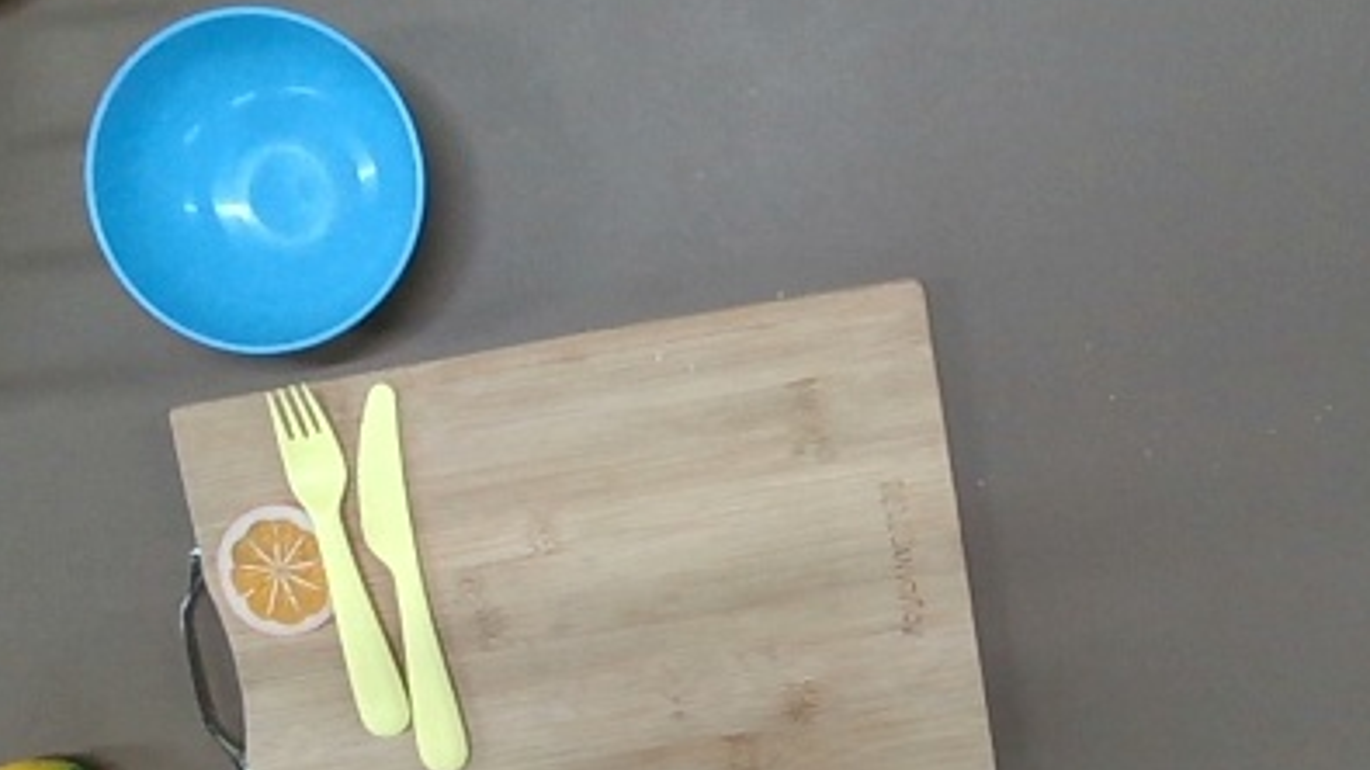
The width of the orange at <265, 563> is 5 centimetres.
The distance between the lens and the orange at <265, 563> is 58 centimetres.
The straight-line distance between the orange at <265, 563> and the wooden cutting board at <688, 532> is 18 centimetres.
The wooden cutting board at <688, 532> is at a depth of 58 centimetres.
